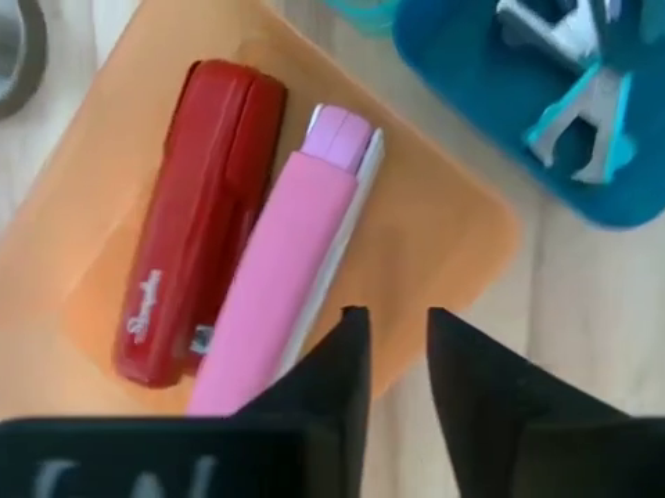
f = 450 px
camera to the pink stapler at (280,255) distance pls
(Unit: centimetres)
Looks like 19.4 cm.
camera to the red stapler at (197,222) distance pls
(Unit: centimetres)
Looks like 21.0 cm.
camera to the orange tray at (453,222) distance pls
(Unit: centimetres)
Looks like 23.6 cm.
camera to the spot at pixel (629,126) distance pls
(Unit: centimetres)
Looks like 19.9 cm.
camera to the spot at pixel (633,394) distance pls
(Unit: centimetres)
Looks like 22.5 cm.
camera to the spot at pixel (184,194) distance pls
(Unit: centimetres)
Looks like 21.1 cm.
